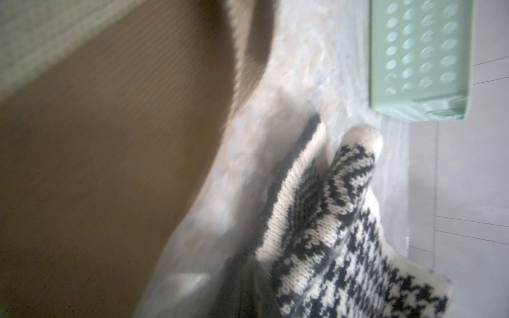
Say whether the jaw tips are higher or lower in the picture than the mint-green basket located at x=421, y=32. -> The jaw tips are lower in the picture.
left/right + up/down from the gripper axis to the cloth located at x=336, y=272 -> It's 6.1 cm right and 3.4 cm down.
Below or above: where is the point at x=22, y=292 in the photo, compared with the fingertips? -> In the photo, the point at x=22, y=292 is below the fingertips.
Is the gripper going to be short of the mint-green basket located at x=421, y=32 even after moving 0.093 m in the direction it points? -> yes
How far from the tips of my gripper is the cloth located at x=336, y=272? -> Estimated at 7.2 cm.
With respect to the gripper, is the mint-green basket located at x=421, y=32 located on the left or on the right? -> Confirmed: right.
